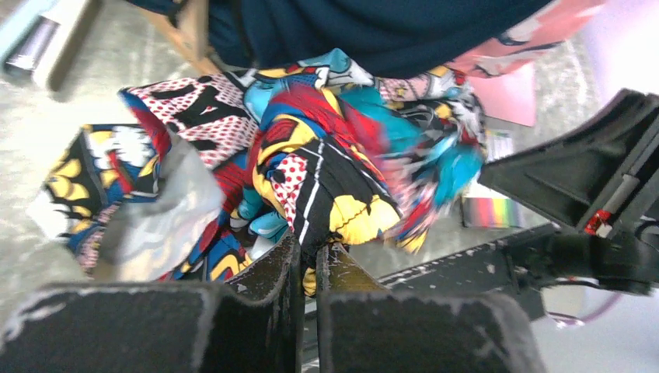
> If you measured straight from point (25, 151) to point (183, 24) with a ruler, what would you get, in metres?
0.184
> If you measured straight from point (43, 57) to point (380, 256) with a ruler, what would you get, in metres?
0.389
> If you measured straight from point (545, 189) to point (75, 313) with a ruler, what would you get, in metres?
0.300
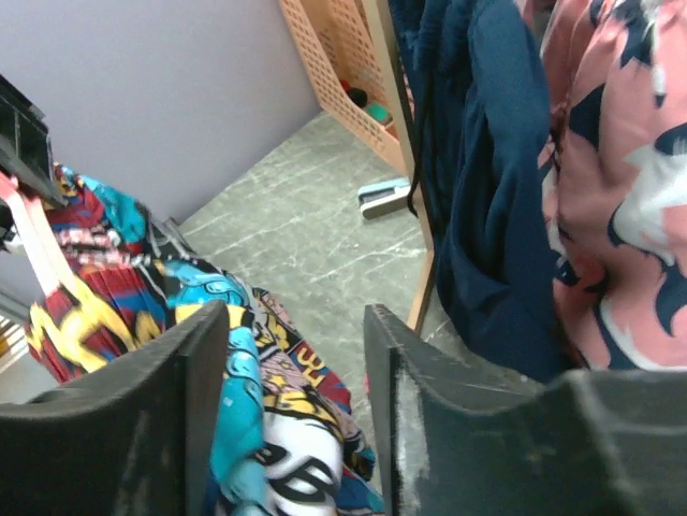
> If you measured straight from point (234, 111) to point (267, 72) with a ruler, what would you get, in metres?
0.094
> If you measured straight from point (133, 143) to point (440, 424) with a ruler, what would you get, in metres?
0.817
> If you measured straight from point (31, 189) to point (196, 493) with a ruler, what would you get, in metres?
0.211
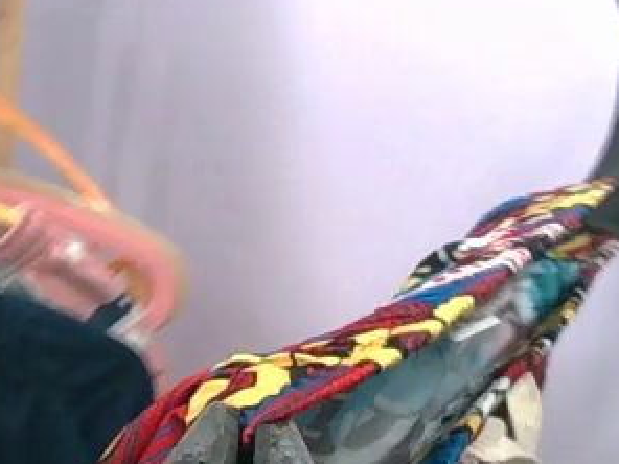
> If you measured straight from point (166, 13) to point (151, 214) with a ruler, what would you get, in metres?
0.244
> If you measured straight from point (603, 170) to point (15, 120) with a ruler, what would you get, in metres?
0.432
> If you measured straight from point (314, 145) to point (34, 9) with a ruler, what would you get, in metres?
0.351
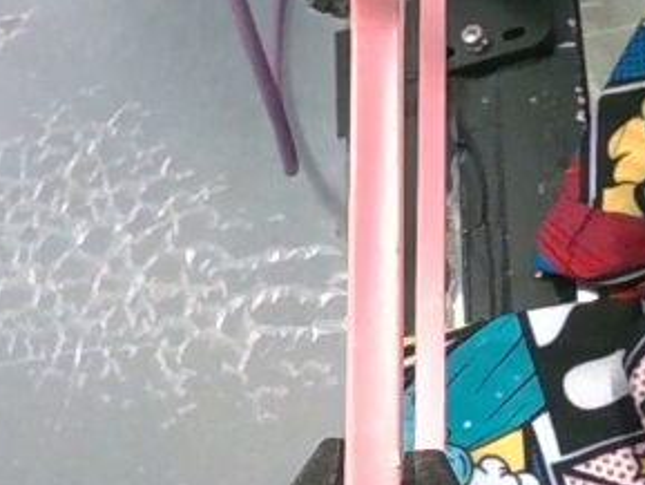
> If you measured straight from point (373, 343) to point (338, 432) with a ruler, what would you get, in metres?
0.311
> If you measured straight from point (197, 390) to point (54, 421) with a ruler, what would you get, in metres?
0.090
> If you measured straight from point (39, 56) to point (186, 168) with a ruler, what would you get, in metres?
0.166
